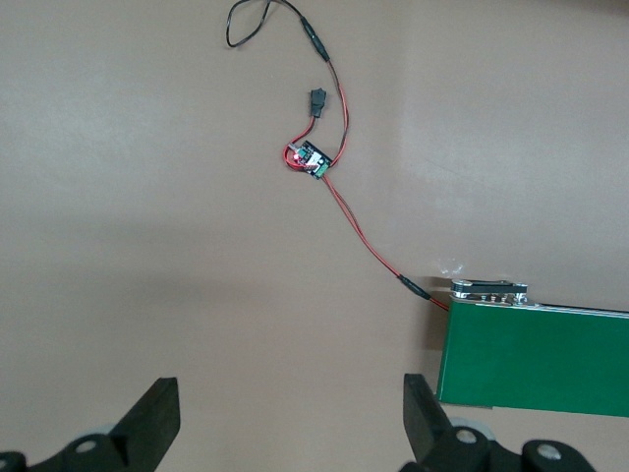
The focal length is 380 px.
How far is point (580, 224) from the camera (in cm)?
58.1
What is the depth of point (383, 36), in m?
0.536
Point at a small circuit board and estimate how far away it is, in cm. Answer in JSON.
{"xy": [309, 156], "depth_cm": 54.6}
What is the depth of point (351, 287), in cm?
58.6
